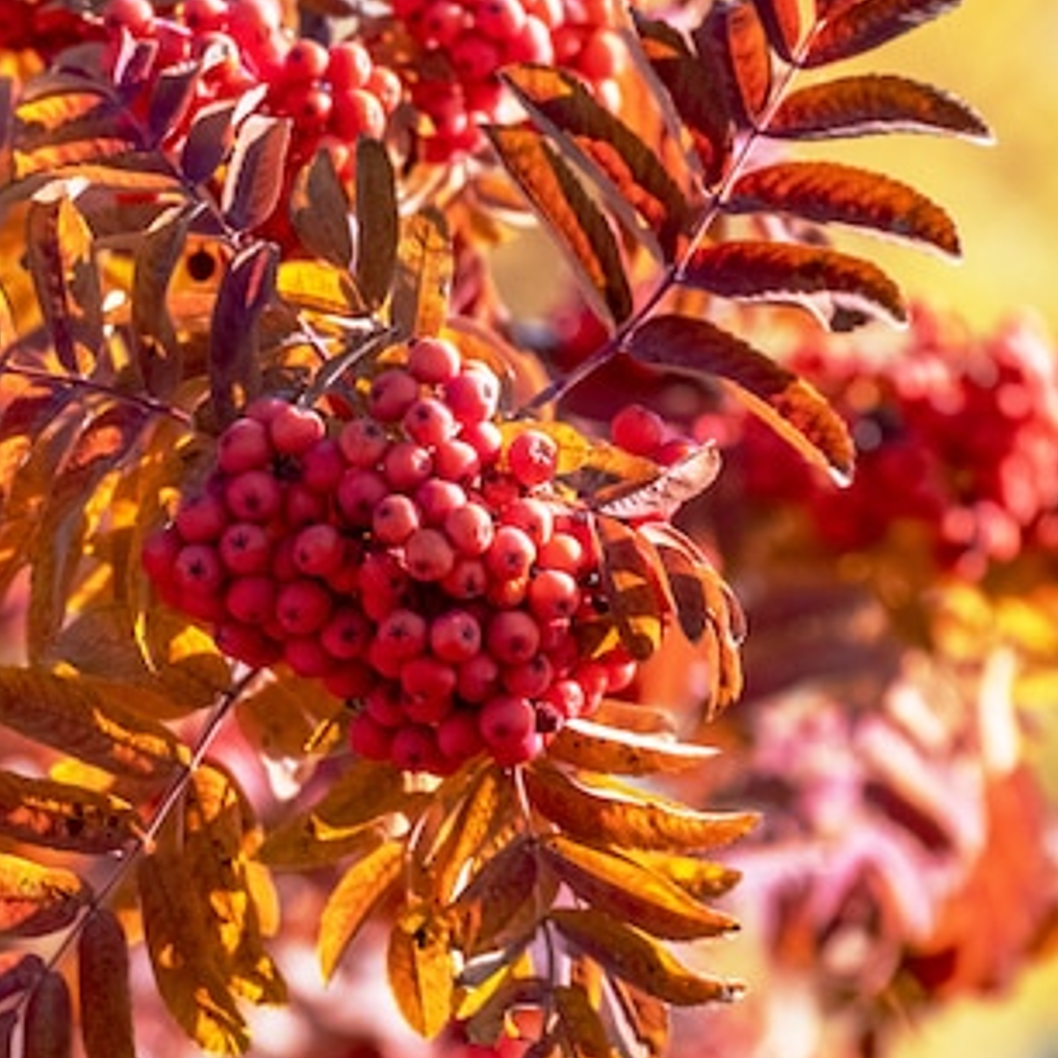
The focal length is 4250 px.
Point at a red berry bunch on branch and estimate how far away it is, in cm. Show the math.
Location: (402, 565)
Endpoints: (216, 454), (617, 689)
Size in pixels = √((617 - 216)² + (689 - 454)²) = 465 px
Actual size ≈ 7.7 cm
Depth = focal length × actual size / size in pixels = 4250 × 7.7 / 465 = 70.4 cm
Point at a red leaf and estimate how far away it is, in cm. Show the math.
Location: (848, 202)
Endpoints: (738, 181), (959, 229)
Size in pixels = √((959 - 738)² + (229 - 181)²) = 226 px
Actual size ≈ 4.0 cm
Depth = focal length × actual size / size in pixels = 4250 × 4.0 / 226 = 75.2 cm
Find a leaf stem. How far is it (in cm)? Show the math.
Location: (682, 257)
Endpoints: (530, 413), (800, 63)
Size in pixels = √((800 - 530)² + (413 - 63)²) = 442 px
Actual size ≈ 7.9 cm
Depth = focal length × actual size / size in pixels = 4250 × 7.9 / 442 = 76.0 cm
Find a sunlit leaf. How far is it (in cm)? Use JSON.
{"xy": [25, 807], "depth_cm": 73.8}
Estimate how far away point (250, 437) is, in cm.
70.0
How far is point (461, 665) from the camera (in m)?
0.698
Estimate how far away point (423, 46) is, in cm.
78.9
